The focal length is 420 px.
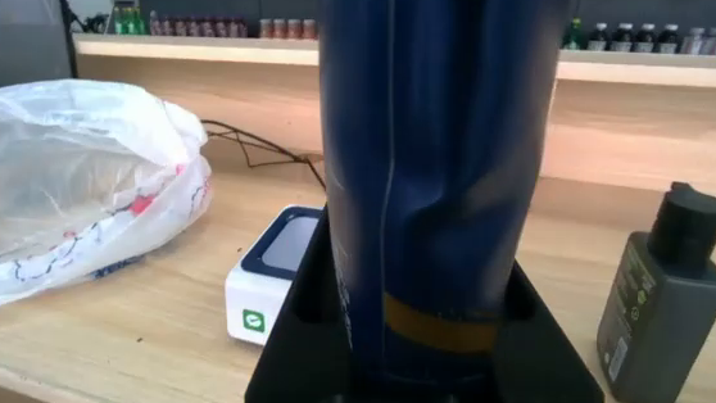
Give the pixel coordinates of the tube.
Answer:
(438, 173)

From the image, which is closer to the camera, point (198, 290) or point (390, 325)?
point (390, 325)

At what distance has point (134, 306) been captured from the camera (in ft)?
1.244

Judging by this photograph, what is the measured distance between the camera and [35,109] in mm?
490

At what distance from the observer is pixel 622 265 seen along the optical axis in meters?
0.281

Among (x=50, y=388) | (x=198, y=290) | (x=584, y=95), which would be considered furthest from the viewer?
(x=584, y=95)

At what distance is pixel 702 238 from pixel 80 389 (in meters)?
0.418

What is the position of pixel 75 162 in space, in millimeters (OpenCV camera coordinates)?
(-375, -52, 560)

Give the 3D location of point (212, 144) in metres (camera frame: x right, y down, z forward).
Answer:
(-0.260, -0.101, 0.754)

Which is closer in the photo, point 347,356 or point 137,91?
point 347,356

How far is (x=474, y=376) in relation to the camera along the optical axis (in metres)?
0.067

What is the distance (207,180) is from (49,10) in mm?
432

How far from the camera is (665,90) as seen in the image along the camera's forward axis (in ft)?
1.755

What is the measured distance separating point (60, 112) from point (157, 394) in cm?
38.0

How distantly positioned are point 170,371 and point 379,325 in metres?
0.310

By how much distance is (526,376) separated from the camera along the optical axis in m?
0.067

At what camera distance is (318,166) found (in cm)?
66.3

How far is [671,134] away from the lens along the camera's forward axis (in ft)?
1.808
